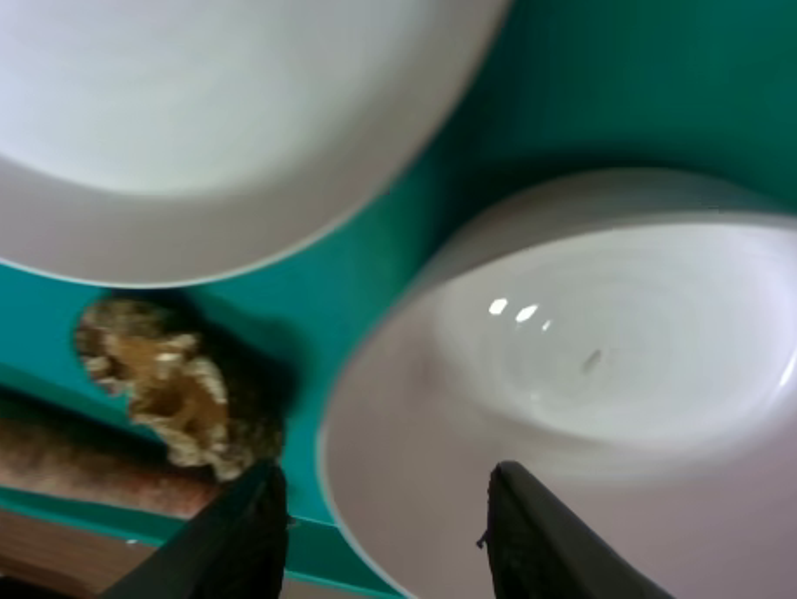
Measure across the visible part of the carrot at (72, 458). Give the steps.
Physical size ≈ 2.6 cm
Opposite edges: (65, 497), (81, 419)
Size in the image = √((81 - 65)² + (497 - 419)²) = 80 px
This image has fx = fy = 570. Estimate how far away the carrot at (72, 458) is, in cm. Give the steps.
Distance = focal length · physical size / size in the image = 570 · 2.6 / 80 = 18.5 cm
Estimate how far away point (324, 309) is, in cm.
15.3
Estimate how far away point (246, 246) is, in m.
0.129
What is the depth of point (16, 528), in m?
0.261
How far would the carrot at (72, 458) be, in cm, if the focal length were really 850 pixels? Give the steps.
Distance = focal length · physical size / size in the image = 850 · 2.6 / 80 = 27.6 cm
